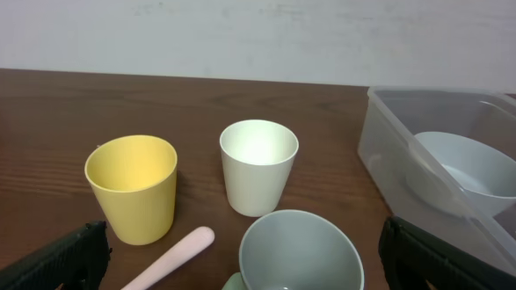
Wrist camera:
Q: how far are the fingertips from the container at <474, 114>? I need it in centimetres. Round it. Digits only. 43
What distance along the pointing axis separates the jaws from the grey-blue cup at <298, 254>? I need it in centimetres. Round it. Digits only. 9
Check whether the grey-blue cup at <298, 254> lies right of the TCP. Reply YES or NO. YES
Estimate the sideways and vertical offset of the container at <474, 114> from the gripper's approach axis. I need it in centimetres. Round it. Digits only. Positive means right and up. [32, -7]
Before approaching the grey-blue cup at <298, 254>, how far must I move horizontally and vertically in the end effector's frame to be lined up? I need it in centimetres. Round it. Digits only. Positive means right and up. [5, -11]
